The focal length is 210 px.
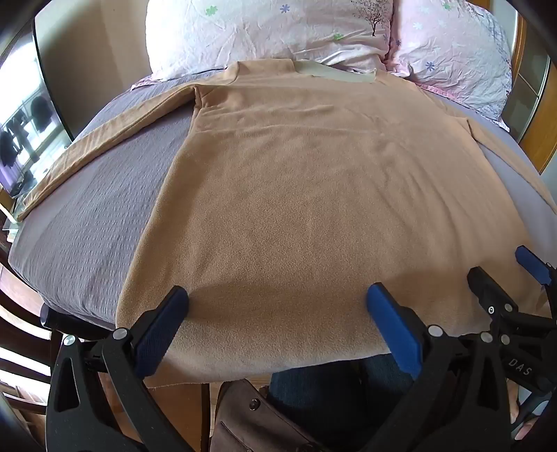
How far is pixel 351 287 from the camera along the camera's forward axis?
0.11m

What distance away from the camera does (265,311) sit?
4.15 inches

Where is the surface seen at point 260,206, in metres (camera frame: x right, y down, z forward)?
(-0.011, -0.014, 0.141)

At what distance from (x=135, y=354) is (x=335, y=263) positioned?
0.11 m

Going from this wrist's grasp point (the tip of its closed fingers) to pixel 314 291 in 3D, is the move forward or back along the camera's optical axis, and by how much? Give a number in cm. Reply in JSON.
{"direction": "back", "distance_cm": 2.0}

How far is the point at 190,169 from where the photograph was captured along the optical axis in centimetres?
15.7

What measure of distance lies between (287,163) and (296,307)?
0.355ft

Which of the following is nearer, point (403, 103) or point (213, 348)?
point (213, 348)

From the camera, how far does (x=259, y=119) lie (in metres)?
0.20

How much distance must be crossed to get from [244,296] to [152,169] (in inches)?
5.69

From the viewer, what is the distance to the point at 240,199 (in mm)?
144

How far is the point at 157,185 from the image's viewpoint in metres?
0.16

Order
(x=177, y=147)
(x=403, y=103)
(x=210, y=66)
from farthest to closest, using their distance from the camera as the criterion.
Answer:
(x=210, y=66) > (x=403, y=103) > (x=177, y=147)

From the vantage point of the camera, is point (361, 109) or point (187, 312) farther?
point (361, 109)

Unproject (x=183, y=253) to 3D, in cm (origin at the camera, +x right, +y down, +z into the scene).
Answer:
(-5.7, 1.6, 12.1)

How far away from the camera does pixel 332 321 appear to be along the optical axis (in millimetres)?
102

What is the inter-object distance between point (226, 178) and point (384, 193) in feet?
0.39

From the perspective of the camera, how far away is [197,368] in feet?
0.30

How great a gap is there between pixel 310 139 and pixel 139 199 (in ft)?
0.52

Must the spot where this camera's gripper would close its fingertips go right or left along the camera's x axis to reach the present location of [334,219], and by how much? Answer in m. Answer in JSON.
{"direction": "right", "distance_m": 0.036}

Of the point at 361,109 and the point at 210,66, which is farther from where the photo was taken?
the point at 210,66

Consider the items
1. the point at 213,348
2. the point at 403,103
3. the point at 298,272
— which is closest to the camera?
the point at 213,348

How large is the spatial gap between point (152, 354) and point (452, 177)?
0.876 feet

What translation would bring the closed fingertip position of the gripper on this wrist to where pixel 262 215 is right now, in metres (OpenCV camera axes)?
(-0.010, -0.043, 0.007)

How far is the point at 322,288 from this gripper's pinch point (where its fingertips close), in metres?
0.03

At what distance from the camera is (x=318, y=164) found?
6.46 inches

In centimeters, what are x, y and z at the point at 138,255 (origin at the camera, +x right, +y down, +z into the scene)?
(-8.6, 1.7, 11.3)
